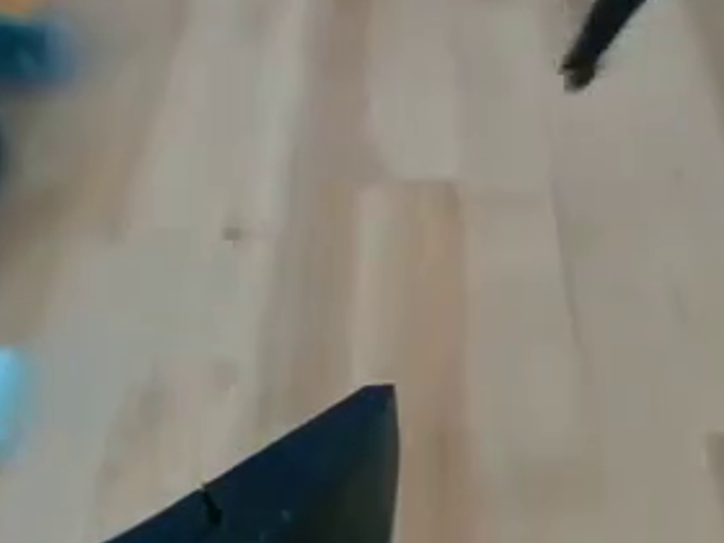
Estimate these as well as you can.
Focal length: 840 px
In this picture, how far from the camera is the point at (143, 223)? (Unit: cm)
~40.6 centimeters
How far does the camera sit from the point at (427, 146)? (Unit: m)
~0.418 meters
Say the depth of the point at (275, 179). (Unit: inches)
~16.3 inches
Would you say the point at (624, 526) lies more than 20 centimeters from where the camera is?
Yes
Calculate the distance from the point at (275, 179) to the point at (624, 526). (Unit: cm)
~23.1 centimeters
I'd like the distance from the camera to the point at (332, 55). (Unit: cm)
~47.7 centimeters
